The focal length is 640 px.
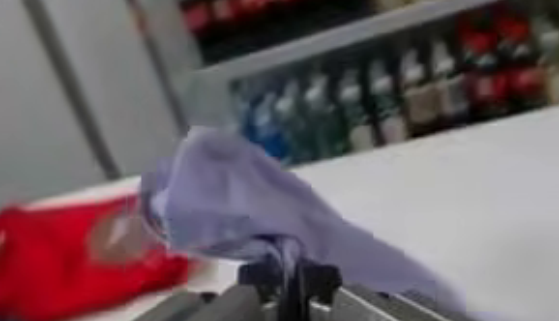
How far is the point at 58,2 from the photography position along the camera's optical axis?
213.8 centimetres

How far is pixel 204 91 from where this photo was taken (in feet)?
5.023

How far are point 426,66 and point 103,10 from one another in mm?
1183

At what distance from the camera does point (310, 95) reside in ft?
4.823

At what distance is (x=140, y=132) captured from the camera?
2337 mm

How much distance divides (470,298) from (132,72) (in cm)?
195.7

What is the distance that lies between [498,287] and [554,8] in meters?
1.231

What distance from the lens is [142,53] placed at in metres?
2.186

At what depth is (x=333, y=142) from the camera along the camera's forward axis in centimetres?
150.6

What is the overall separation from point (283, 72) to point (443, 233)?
1.229 m

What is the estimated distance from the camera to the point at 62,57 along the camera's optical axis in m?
2.219

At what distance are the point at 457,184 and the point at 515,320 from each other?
6.61 inches

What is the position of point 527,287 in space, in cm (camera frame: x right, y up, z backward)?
(15.6, -7.9, -41.6)

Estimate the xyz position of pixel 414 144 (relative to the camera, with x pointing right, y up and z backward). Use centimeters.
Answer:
(13.1, 1.7, -62.9)

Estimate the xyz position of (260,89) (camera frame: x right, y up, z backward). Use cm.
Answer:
(-5.3, 18.6, -166.5)

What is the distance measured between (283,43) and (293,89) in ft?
0.531

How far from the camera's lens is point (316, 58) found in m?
1.643

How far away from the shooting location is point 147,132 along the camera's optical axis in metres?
2.331

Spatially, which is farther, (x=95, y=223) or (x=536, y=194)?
(x=95, y=223)
